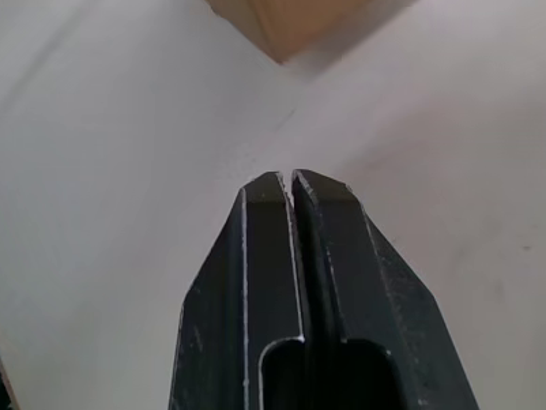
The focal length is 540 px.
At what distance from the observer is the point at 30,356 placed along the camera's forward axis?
0.170 metres

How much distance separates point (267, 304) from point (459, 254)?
77 mm

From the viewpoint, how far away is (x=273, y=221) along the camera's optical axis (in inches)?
2.97

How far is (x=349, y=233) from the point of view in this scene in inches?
2.87

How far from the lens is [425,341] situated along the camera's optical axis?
63 mm

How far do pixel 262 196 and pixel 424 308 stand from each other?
1.11 inches

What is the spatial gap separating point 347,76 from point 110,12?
0.110 meters

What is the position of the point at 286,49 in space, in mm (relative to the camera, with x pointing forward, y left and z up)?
(138, -3, 41)

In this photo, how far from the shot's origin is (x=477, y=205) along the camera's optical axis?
13.0 cm

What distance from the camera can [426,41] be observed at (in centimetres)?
15.2

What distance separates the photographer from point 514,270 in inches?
4.80

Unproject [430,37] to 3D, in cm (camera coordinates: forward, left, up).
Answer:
(15.2, -4.6, 4.8)

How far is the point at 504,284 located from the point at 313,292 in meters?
0.069

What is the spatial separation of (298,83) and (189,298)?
0.106 m

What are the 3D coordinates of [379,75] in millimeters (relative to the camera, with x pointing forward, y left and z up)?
(154, -31, 38)

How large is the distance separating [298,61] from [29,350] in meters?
0.125

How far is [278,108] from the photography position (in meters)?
0.162

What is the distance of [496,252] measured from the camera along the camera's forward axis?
0.124m
